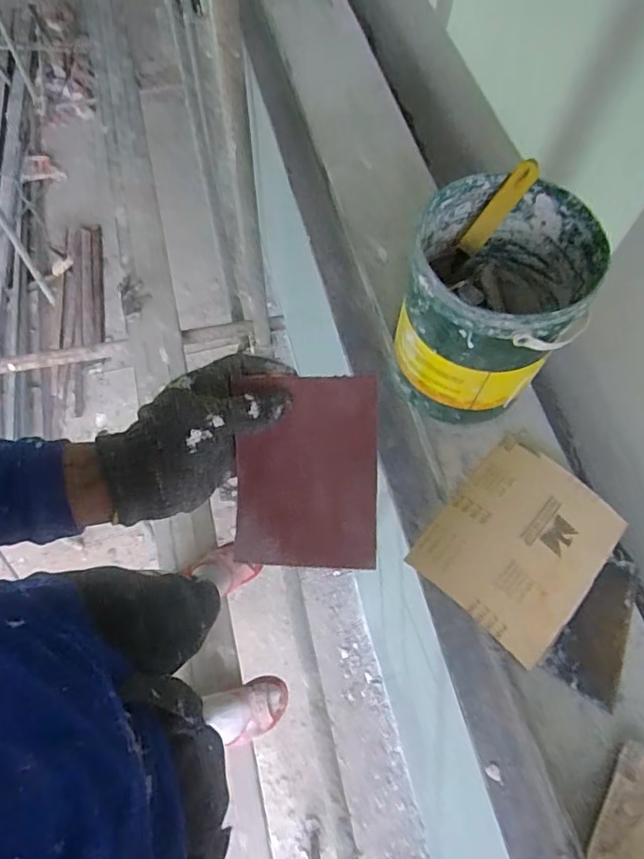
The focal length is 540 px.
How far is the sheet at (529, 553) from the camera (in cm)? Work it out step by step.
Edge pixels: (575, 477), (466, 613)
Physical span ≈ 18.6 cm
Span in the image = √((575 - 466)² + (613 - 477)²) = 174 px
Distance from the camera = focal length · physical span / span in the image = 540 · 18.6 / 174 = 57.7 cm
